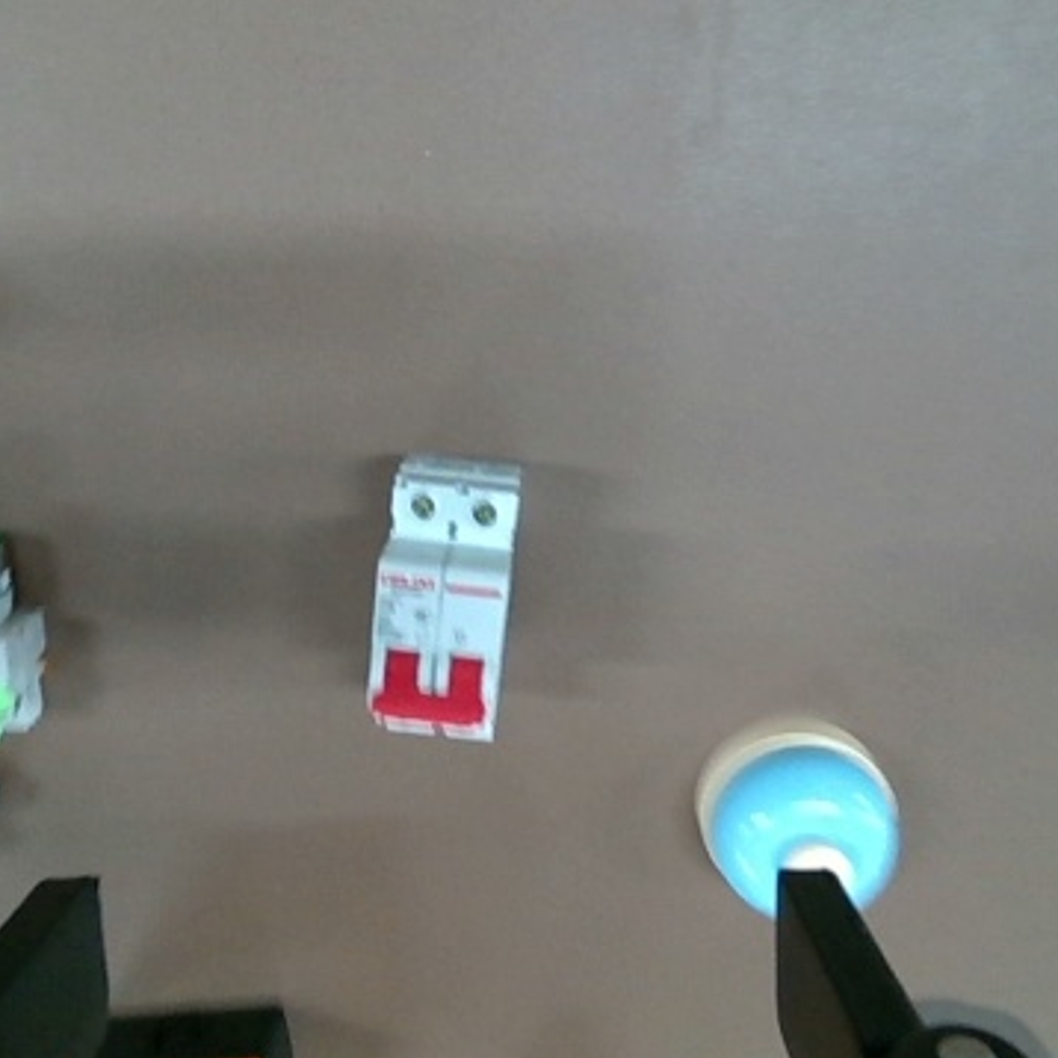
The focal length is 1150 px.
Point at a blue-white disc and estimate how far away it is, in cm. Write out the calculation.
Position in the image: (799, 823)
Endpoints: (700, 827), (896, 804)
Size in pixels = √((896 − 700)² + (827 − 804)²) = 197 px
Actual size ≈ 6.4 cm
Distance from the camera = focal length × actual size ÷ size in pixels = 1150 × 6.4 ÷ 197 = 37.4 cm
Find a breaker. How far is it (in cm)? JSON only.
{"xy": [447, 598], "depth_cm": 31.2}
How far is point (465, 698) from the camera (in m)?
0.316
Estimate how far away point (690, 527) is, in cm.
37.1
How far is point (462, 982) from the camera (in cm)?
41.8
